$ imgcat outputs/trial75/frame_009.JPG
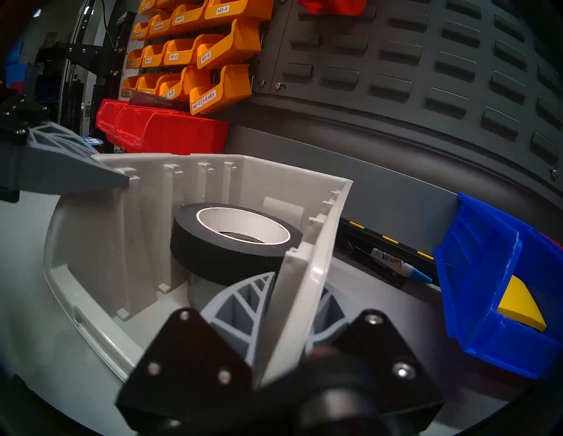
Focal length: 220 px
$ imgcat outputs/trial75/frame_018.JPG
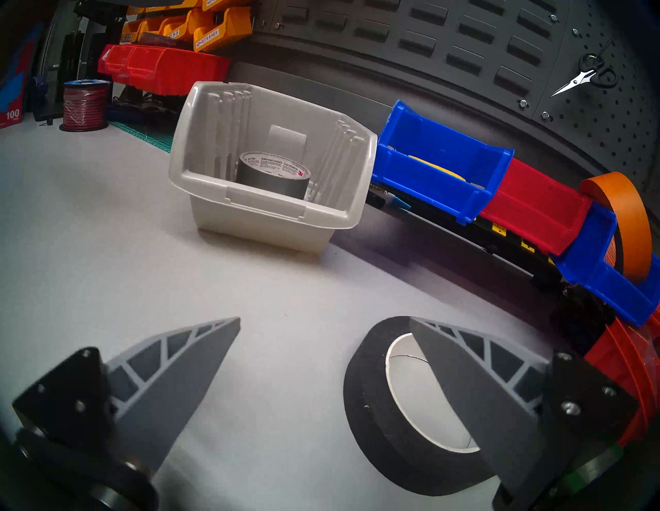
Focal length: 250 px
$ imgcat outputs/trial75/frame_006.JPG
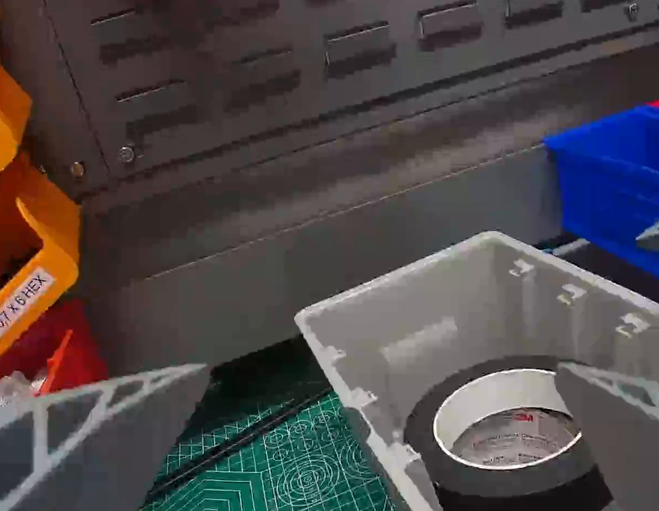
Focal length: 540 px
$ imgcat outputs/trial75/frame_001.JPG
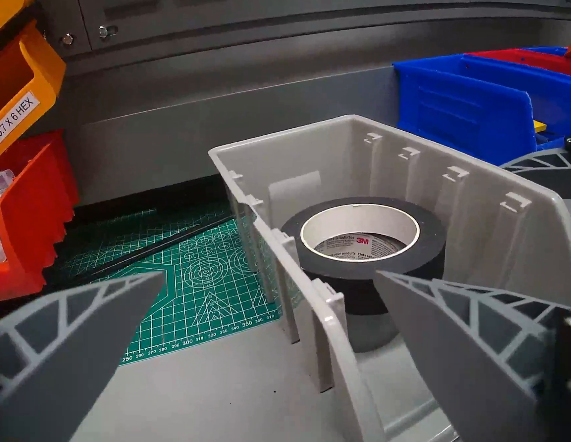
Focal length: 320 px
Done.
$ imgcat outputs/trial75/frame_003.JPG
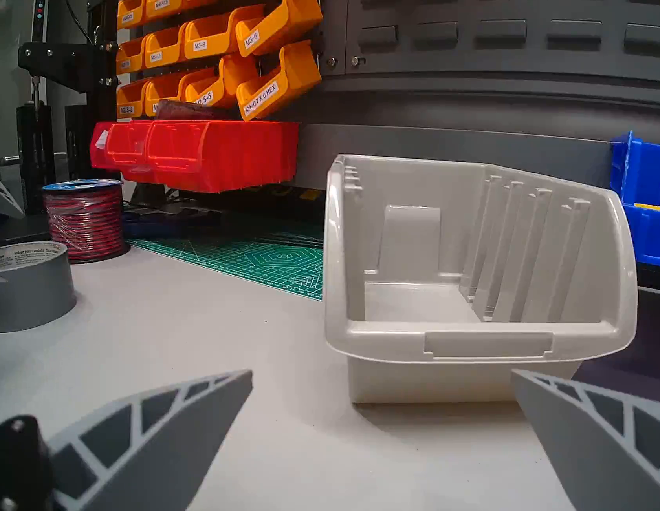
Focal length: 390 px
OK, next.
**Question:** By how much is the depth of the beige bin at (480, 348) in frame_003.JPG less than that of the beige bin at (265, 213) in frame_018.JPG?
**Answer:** 0.033m.

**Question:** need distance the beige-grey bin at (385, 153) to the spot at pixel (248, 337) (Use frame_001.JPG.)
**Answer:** Around 0.191m.

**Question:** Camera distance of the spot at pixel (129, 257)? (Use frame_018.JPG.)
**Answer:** Around 0.176m.

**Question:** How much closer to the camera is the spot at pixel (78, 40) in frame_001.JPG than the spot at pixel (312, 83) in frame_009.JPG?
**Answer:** 0.051m.

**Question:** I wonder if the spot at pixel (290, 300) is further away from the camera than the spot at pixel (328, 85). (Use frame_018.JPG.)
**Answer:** No.

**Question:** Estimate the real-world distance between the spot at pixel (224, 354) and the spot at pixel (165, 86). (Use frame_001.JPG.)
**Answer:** Around 0.263m.

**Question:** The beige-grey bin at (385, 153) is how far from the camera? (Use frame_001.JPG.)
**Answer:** Around 0.276m.

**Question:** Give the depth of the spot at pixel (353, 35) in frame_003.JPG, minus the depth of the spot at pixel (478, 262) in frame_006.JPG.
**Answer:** 0.110m.

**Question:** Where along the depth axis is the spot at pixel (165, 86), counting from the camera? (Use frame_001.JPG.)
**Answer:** Around 0.313m.

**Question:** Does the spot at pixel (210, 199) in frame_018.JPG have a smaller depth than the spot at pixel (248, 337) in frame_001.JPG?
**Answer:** Yes.

